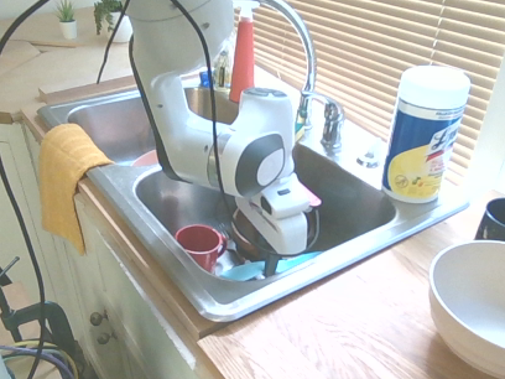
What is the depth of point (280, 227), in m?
0.746
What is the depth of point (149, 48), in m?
0.514
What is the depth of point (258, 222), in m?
0.844
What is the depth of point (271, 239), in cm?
80.8
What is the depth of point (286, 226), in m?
0.748
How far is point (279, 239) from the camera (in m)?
0.779
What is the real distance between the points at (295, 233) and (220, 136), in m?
0.196
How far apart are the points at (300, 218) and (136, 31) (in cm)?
37.4
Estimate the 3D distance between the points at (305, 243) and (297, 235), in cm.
2.3
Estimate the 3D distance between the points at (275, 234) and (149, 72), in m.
0.337
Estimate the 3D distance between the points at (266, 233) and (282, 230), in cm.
7.7
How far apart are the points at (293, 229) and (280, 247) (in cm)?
4.5
